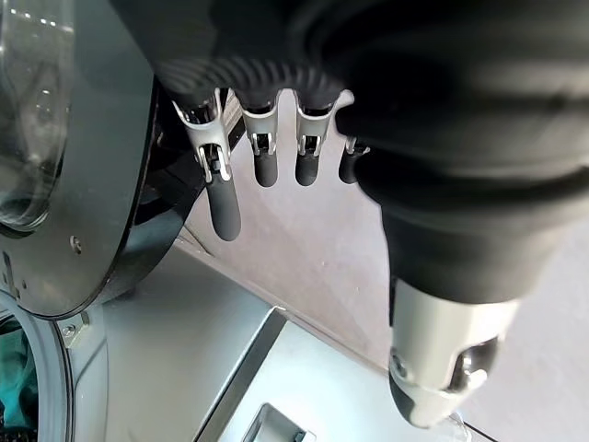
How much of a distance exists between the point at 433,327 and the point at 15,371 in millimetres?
507

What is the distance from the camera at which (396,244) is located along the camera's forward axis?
66 millimetres

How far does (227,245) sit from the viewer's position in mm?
818

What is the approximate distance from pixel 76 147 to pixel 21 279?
169 mm

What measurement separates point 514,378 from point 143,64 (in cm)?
80.4

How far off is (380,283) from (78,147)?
664 millimetres

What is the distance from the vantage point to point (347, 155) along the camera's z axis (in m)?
0.138

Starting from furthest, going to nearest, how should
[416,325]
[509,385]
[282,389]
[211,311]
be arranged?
[509,385] → [211,311] → [282,389] → [416,325]

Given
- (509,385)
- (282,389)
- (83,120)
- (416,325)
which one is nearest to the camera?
(416,325)

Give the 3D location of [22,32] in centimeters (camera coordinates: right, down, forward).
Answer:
(-16.1, -11.8, 16.2)

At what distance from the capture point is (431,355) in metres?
0.073

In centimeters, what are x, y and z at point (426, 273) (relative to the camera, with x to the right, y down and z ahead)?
(2.7, 0.8, 6.2)

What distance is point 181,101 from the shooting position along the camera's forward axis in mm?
104

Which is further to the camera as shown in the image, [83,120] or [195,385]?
[195,385]

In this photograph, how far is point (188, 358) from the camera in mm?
229

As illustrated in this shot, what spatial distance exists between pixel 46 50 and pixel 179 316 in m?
0.196

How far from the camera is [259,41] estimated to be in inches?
2.42

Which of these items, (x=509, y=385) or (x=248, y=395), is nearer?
(x=248, y=395)

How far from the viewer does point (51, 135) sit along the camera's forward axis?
18.1 cm

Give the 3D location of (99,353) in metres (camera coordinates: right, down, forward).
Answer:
(-0.177, 0.102, 0.253)

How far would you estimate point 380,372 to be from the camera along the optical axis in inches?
8.01

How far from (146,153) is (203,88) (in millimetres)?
64

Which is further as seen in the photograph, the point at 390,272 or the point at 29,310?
the point at 29,310
